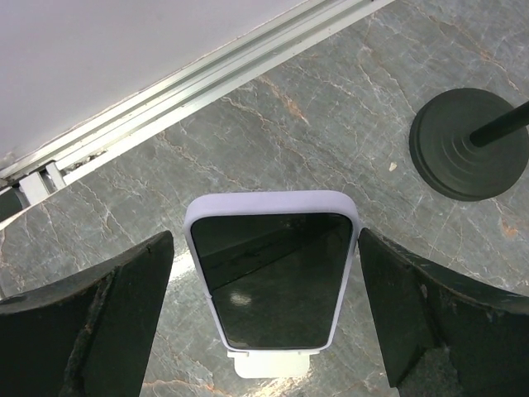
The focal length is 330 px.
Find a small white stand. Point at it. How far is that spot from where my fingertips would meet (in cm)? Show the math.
Where the fingertips would meet: at (265, 240), depth ≈ 14.9 cm
Small white stand: at (268, 364), depth ≈ 28.1 cm
Forward = object depth - fingertip depth = 28.1 - 14.9 = 13.2 cm
Right of the fingertips ≈ 0.1 cm
Down from the fingertips ≈ 12.5 cm
Straight-line distance = √(forward² + right² + down²) = √(13.2² + 0.1² + 12.5²) = 18.2 cm
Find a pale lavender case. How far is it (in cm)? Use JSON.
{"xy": [271, 277], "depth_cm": 16.1}
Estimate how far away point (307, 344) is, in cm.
21.9
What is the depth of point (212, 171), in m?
0.31
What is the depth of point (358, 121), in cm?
32.3
